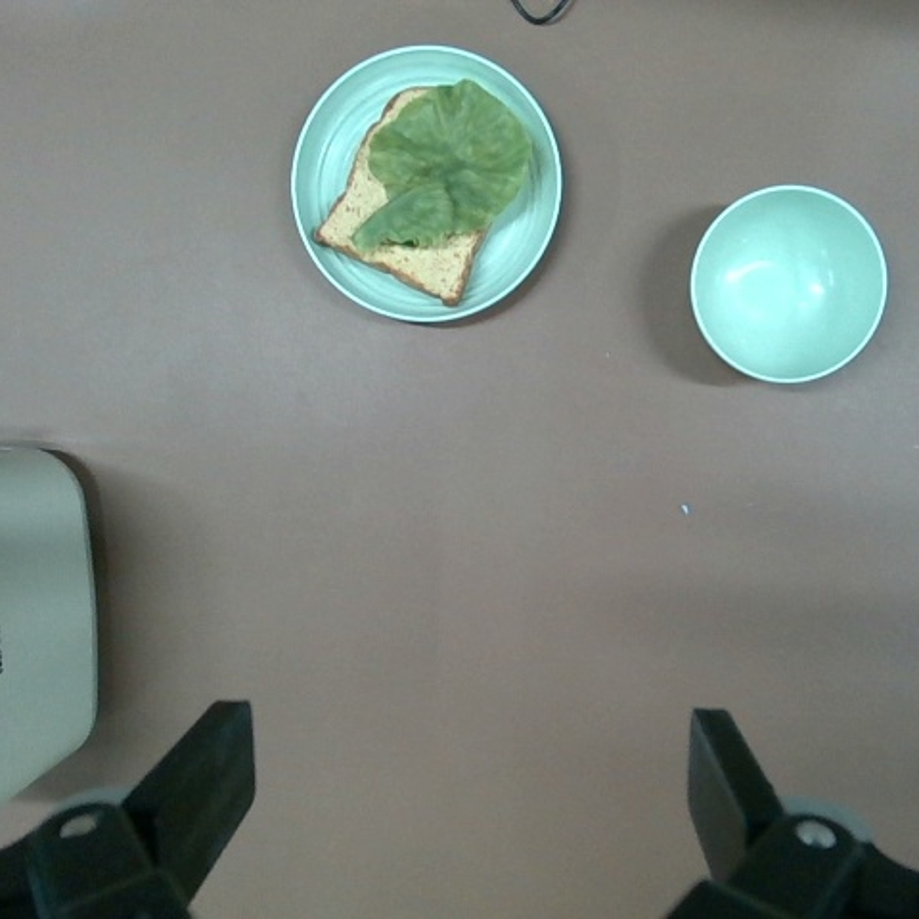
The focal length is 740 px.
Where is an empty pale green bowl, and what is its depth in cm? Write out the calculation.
Location: (791, 286)
Endpoints: (788, 184), (788, 383)
Span in pixels = 383 - 184 = 199 px
Real span ≈ 13.9 cm
Distance from the camera = focal length × real span / span in pixels = 740 × 13.9 / 199 = 51.7 cm
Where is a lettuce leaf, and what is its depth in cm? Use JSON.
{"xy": [447, 156], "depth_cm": 53.4}
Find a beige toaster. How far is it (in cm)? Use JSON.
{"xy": [6, 604], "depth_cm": 48.2}
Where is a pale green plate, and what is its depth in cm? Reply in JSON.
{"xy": [326, 134], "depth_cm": 55.2}
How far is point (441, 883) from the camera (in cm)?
60.4
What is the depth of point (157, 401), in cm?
58.2
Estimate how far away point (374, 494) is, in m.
0.583
